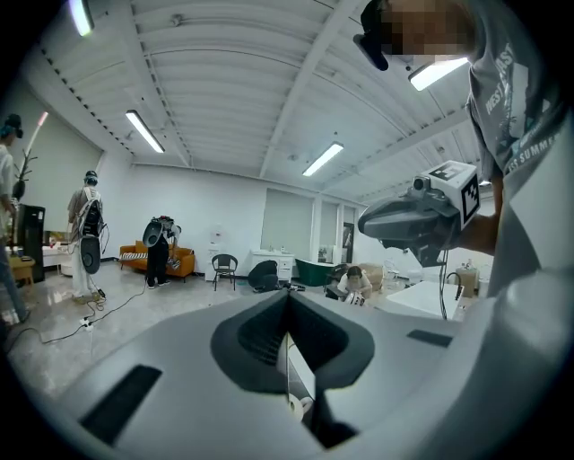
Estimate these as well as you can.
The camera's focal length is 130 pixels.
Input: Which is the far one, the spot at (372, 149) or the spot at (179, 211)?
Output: The spot at (179, 211).
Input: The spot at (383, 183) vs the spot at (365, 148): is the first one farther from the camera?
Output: Yes.
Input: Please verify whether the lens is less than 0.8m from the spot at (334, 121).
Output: No.
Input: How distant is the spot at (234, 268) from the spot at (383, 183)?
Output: About 4.43m.
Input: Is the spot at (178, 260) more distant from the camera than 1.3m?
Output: Yes.
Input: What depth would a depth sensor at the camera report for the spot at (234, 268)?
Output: About 2.90m.
